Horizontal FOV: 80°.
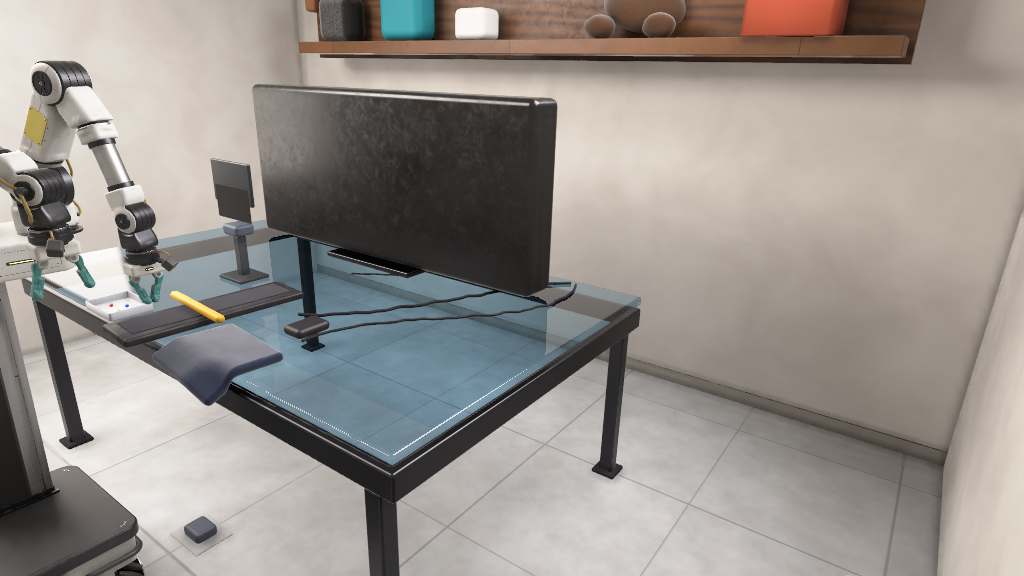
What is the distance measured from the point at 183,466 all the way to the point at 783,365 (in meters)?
2.477

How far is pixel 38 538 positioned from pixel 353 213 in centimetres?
133.8

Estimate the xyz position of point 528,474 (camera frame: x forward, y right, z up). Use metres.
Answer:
(2.274, 0.062, -0.699)

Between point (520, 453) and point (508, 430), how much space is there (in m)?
0.170

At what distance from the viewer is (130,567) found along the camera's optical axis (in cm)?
166.9

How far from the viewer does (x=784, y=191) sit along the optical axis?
248.6cm

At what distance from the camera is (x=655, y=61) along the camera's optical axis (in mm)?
2490

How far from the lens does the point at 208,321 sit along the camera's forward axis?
1.703 m

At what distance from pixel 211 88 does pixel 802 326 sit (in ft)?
11.265

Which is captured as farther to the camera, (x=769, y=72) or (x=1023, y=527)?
(x=769, y=72)

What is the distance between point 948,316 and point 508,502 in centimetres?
177.1

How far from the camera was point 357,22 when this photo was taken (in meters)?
3.278

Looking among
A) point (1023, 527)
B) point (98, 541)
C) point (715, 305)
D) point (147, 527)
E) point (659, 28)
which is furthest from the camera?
point (715, 305)

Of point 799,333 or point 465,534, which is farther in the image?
point 799,333

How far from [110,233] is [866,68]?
367.4cm

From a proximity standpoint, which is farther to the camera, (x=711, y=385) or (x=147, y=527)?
(x=711, y=385)

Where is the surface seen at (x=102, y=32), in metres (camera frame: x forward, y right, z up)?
(3.065, -2.070, 1.292)

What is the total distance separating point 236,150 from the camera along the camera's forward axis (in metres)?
3.773

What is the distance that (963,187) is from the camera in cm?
214.1

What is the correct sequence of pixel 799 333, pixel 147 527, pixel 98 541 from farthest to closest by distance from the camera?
pixel 799 333
pixel 147 527
pixel 98 541

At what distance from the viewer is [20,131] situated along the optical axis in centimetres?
288.1

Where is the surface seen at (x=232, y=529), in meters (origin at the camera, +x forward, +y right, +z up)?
(1.962, -0.904, -0.781)

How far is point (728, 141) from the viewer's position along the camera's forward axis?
100.94 inches
